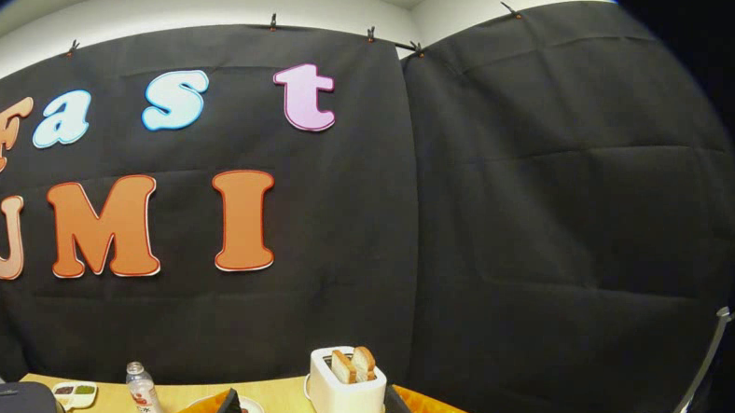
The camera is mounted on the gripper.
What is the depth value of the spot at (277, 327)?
The camera sees the spot at (277, 327) at a depth of 774 mm.
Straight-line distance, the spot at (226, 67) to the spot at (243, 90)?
The Euclidean distance from the spot at (226, 67) to the spot at (243, 90) measures 122 mm.
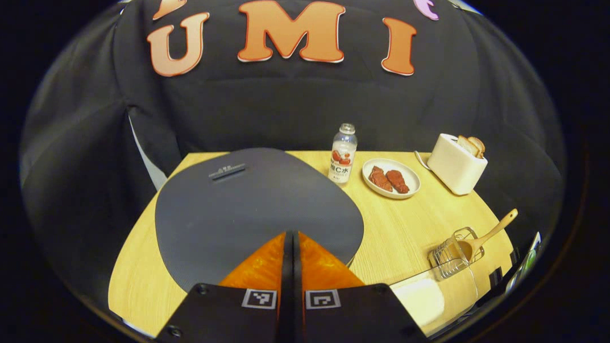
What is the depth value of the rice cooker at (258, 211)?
The camera sees the rice cooker at (258, 211) at a depth of 180 mm.
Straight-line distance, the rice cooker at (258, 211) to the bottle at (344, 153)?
The Euclidean distance from the rice cooker at (258, 211) to the bottle at (344, 153) measures 326 mm.
